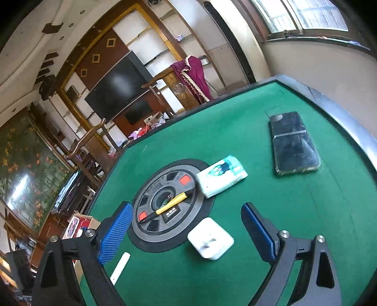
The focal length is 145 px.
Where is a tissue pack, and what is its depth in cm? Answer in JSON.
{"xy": [221, 175], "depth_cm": 24.1}
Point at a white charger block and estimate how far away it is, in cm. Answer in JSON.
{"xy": [211, 237], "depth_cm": 16.6}
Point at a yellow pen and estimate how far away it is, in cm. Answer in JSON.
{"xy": [169, 206], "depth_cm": 27.7}
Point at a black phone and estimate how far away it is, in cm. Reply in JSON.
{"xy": [292, 146], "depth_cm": 20.8}
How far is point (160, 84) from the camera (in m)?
1.99
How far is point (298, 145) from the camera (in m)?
0.20
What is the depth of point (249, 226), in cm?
9.4
